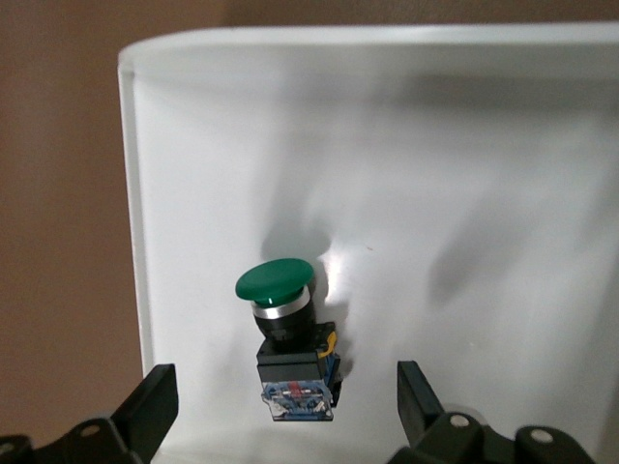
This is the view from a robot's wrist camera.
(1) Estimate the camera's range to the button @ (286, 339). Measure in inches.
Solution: 7.9 in
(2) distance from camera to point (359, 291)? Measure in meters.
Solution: 0.217 m
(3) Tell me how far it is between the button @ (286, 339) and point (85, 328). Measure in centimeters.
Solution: 22.4 cm
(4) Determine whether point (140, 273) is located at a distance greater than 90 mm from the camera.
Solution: yes
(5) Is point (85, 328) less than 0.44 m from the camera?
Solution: yes
